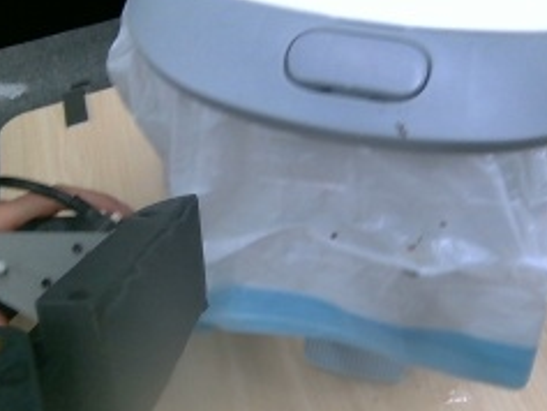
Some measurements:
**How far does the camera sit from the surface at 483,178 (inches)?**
Approximately 5.3 inches.

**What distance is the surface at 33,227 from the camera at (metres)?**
About 0.310 metres.

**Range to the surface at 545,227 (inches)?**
It's about 5.2 inches away.

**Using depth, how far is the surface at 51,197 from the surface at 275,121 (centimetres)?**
Straight line: 19.6 centimetres.

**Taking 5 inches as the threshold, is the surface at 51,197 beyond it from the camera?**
yes

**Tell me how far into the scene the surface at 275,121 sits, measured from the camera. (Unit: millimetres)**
About 143 millimetres from the camera.

